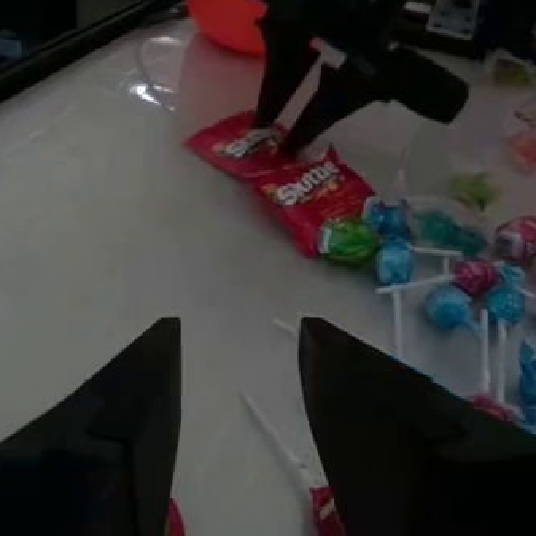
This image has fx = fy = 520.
left or right: which way must the green candy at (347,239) be moved to line up with the gripper? Left
right or left: gripper position relative to the red packet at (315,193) in the photo? Left
